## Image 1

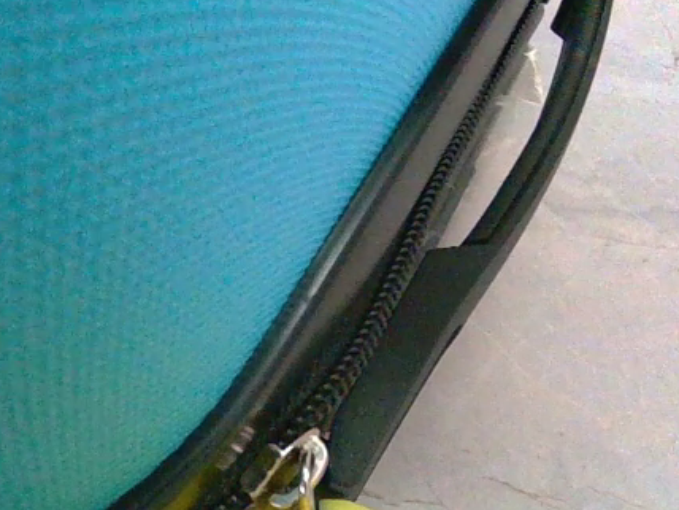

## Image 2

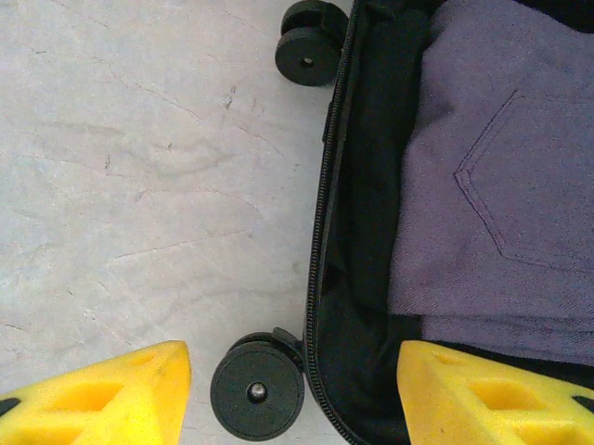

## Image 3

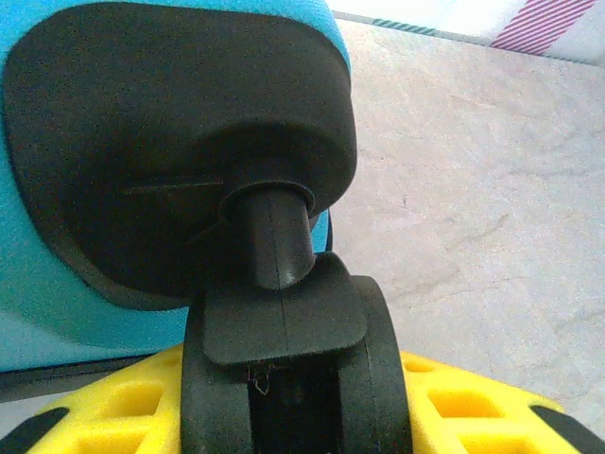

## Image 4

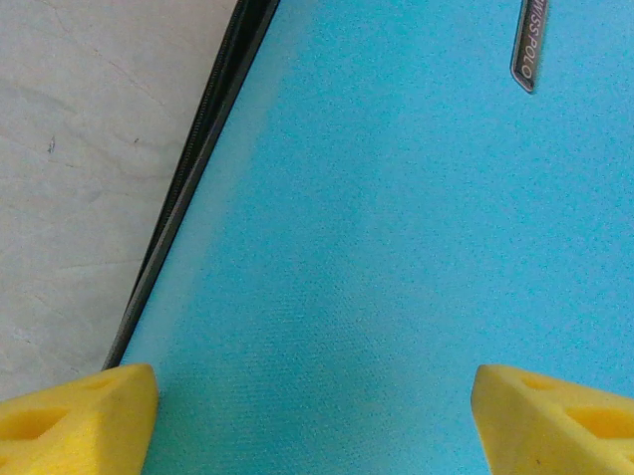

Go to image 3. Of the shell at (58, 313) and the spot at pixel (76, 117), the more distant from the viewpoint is the shell at (58, 313).
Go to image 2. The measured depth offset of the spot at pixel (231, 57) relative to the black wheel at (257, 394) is five inches.
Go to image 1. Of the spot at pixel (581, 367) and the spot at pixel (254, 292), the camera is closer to the spot at pixel (254, 292).
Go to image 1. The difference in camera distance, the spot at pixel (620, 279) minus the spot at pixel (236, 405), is six inches.
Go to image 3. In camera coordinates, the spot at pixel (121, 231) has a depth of three inches.
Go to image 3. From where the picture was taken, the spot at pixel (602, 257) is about seventeen inches away.
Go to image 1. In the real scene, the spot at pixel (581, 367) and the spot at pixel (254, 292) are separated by six inches, point to point.
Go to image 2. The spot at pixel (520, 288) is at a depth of eight inches.
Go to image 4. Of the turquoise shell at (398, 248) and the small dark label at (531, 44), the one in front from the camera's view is the turquoise shell.
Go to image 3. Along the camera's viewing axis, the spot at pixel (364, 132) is sixteen inches out.
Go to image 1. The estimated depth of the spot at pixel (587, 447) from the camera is seven inches.
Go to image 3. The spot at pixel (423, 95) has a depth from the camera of seventeen inches.
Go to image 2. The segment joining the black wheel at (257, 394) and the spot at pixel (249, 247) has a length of four inches.
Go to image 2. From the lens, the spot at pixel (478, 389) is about three inches away.
